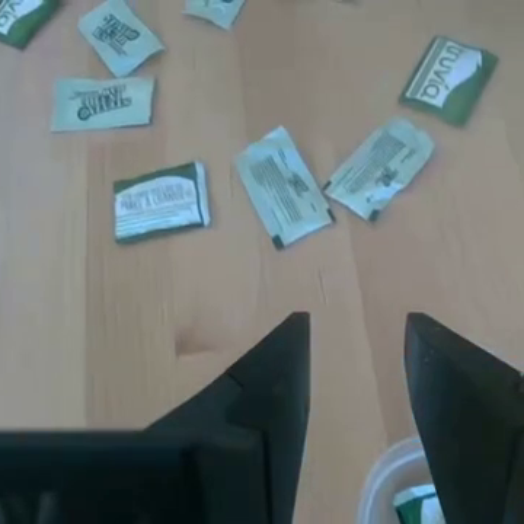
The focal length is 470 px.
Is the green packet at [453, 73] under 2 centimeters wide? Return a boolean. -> false
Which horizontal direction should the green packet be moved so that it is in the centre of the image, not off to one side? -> left
